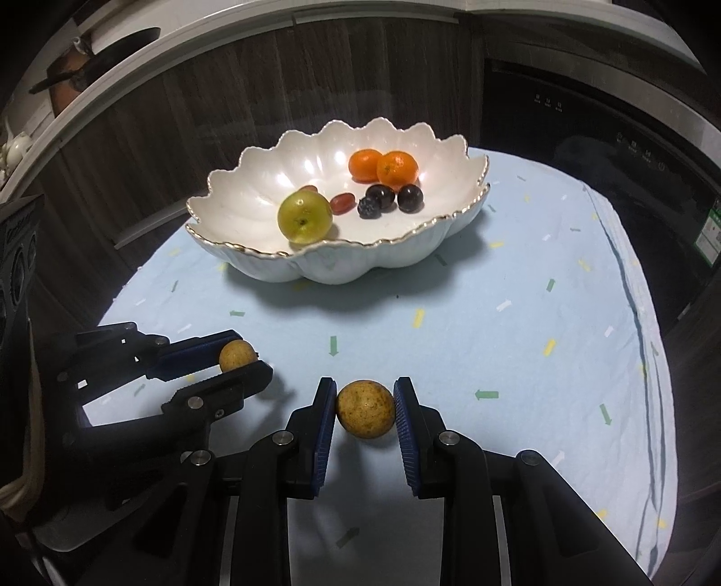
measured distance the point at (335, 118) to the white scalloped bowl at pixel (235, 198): 37 cm
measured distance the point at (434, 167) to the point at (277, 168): 19 cm
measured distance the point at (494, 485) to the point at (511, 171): 41 cm
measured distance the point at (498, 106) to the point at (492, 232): 46 cm
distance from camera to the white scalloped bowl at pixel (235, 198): 27 cm
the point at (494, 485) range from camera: 6 cm
